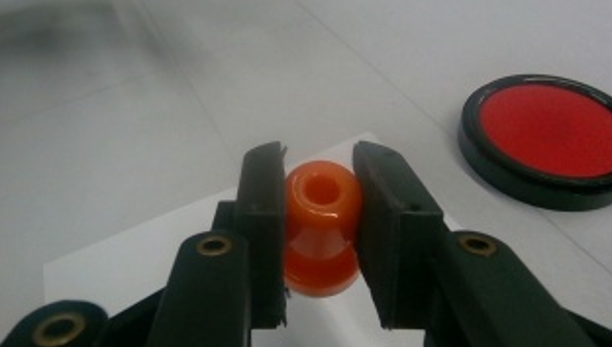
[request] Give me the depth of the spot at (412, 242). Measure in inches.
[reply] The depth is 2.9 in.
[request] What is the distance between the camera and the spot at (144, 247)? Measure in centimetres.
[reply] Looks like 16.5 cm.
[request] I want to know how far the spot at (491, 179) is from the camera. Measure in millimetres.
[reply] Around 174 mm.
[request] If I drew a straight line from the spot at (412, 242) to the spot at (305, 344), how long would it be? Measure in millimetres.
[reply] Around 81 mm.
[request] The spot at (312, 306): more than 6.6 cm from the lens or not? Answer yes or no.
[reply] yes
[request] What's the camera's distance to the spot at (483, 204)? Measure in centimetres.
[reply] It's about 17.2 cm away.
